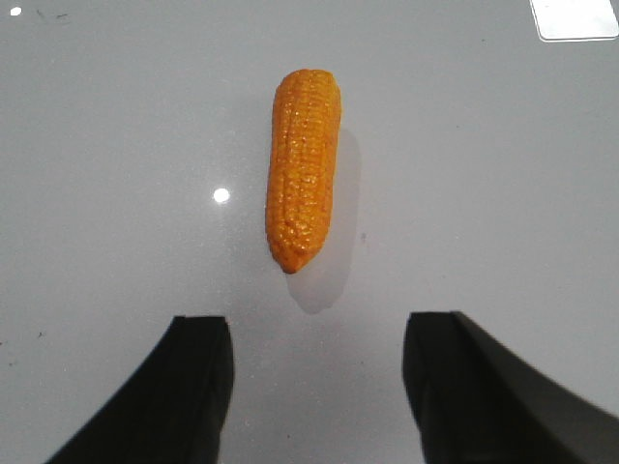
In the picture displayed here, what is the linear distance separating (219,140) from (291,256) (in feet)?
0.397

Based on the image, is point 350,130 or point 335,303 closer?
point 335,303

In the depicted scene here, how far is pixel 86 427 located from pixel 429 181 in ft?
0.886

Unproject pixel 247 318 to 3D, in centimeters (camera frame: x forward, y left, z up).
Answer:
(27.9, 3.5, -5.7)

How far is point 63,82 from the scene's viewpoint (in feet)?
1.238

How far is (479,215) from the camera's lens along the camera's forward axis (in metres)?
0.299

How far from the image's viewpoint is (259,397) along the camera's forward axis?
25.9cm

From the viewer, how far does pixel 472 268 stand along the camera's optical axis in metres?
0.284

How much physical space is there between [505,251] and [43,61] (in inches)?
14.93

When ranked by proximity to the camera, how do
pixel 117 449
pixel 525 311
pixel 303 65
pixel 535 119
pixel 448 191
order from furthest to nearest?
pixel 303 65 → pixel 535 119 → pixel 448 191 → pixel 525 311 → pixel 117 449

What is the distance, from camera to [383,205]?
1.007 ft

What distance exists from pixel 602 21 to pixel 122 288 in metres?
0.396

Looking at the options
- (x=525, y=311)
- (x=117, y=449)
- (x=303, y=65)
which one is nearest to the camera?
(x=117, y=449)

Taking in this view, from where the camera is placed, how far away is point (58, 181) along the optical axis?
0.334 meters

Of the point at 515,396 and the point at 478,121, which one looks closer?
the point at 515,396

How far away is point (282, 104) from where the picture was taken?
0.969 feet

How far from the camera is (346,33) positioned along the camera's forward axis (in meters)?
0.380

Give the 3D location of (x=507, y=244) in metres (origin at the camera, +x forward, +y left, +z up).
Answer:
(0.289, -0.121, -0.014)

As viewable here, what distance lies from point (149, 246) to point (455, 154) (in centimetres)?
21.0

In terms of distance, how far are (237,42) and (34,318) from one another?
24.9 cm

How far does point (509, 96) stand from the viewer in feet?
1.115

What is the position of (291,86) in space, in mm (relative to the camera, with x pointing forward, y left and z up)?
(300, 9, 84)

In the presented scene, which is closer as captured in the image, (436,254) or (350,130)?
(436,254)
